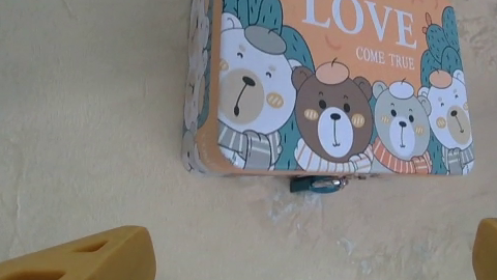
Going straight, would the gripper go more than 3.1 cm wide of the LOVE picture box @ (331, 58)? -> Nope.
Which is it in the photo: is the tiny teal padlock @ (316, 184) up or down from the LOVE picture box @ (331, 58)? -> Down.
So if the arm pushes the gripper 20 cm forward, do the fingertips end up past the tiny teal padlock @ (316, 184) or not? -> Yep.
